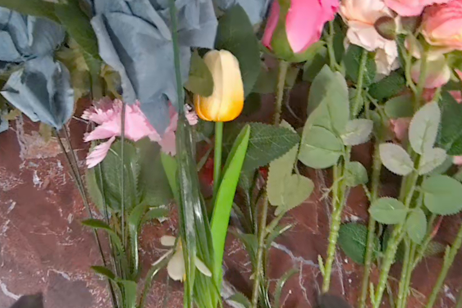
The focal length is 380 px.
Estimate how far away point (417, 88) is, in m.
0.31
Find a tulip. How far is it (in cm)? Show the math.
Position in the image: (216, 85)
Endpoints: (214, 122), (229, 52)
Size in the image = sqrt((229 - 214)**2 + (122 - 52)**2) = 72 px
Physical size ~ 4.4 cm
Depth = focal length * physical size / size in the image = 380 * 4.4 / 72 = 23.2 cm
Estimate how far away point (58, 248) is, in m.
0.28
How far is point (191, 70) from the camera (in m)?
0.23
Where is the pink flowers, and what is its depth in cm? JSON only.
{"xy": [460, 121], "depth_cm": 30.4}
